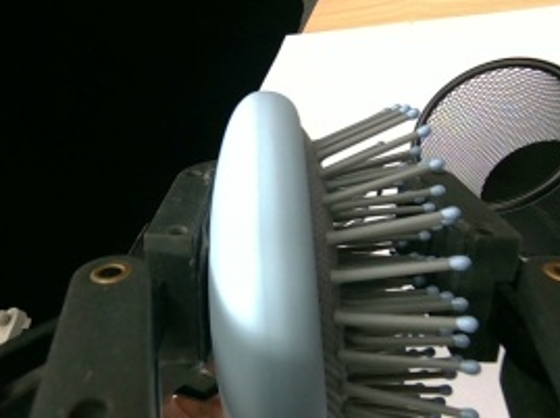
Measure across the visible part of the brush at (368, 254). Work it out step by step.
Physical span: about 4.2 cm
Edges: (211, 254), (461, 254)
Span in pixels = 461 - 211 = 250 px
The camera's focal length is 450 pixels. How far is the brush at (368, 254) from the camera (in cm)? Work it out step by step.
Depth = focal length * physical span / span in pixels = 450 * 4.2 / 250 = 7.6 cm
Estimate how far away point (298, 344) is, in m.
0.061
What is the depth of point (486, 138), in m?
0.295
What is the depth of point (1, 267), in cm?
101.2
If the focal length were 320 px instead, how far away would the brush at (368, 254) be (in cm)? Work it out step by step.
Depth = focal length * physical span / span in pixels = 320 * 4.2 / 250 = 5.4 cm
